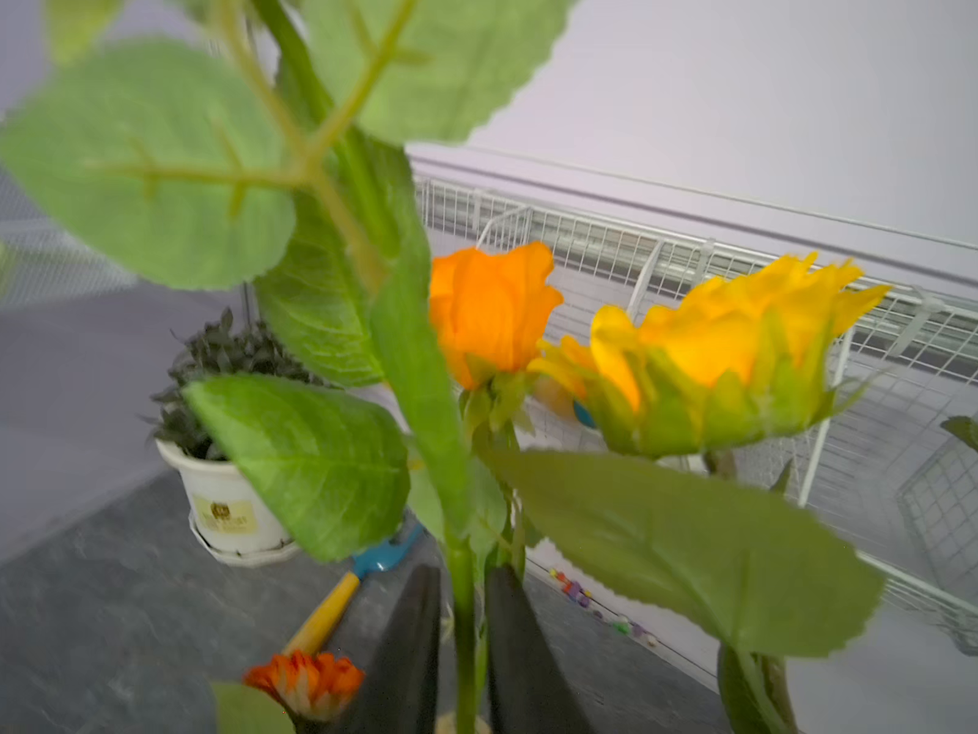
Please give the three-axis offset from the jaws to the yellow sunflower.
61 mm right, 47 mm up, 27 mm forward.
